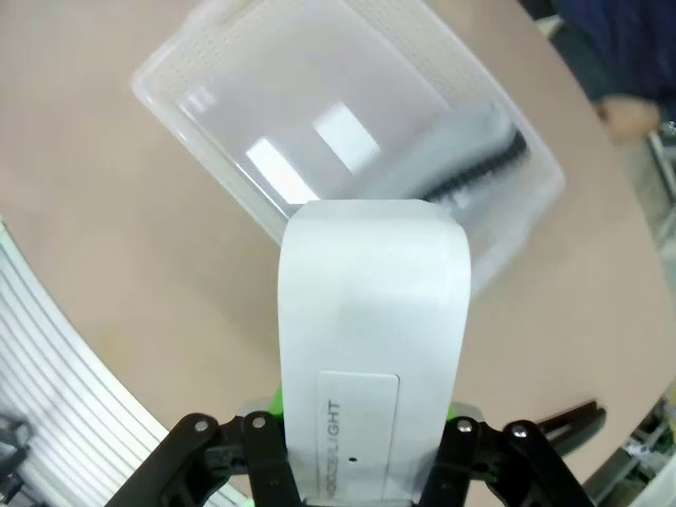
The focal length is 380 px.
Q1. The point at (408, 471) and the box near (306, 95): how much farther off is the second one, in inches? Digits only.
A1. 8.9

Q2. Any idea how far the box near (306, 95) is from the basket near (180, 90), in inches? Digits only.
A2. 4.7

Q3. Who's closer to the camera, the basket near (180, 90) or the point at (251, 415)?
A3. point at (251, 415)

